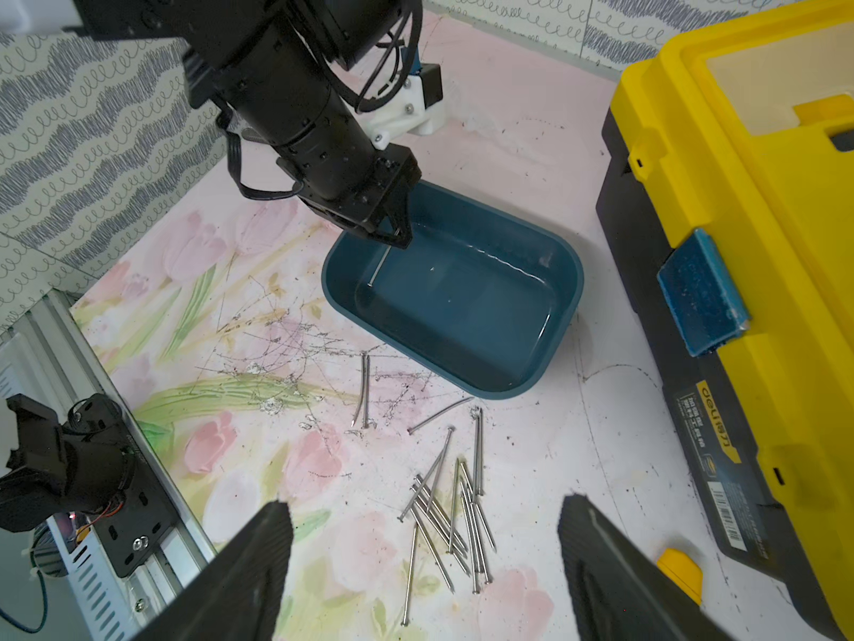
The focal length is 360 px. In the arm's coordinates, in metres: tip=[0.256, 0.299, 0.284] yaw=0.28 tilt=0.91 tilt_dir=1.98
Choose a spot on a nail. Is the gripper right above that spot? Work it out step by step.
Nail: pixel (442, 568)
Spot straight below the gripper: (467, 499)
Gap right in the picture: about -0.023 m
Gap up in the picture: about -0.053 m
Picture right, in the arm's axes = (cos(yaw), sin(yaw)) = (cos(0.28), sin(0.28)) = (0.961, 0.276)
Picture up, in the arm's axes = (-sin(yaw), cos(yaw)) = (-0.276, 0.961)
Move = gap right * picture right + gap up * picture up = -0.023 * (0.961, 0.276) + (-0.053) * (-0.276, 0.961) = (-0.007, -0.057) m
Goal = tip + move = (0.256, 0.299) + (-0.007, -0.057) = (0.249, 0.242) m
Distance to move = sqrt((-0.007)^2 + (-0.057)^2) = 0.057 m
Lined up (within 0.02 m)? 0.057 >= 0.02, so no
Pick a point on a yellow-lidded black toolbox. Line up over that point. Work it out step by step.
Yellow-lidded black toolbox: pixel (773, 130)
Spot straight below the gripper: (467, 499)
Gap right in the picture: about 0.200 m
Gap up in the picture: about 0.194 m
Picture right, in the arm's axes = (cos(yaw), sin(yaw)) = (cos(0.28), sin(0.28)) = (0.961, 0.276)
Picture up, in the arm's axes = (-sin(yaw), cos(yaw)) = (-0.276, 0.961)
Move = gap right * picture right + gap up * picture up = 0.200 * (0.961, 0.276) + 0.194 * (-0.276, 0.961) = (0.139, 0.242) m
Goal = tip + move = (0.256, 0.299) + (0.139, 0.242) = (0.395, 0.541) m
Distance to move = sqrt(0.139^2 + 0.242^2) = 0.279 m
Lined up before moving (within 0.02 m)? 0.279 >= 0.02, so no
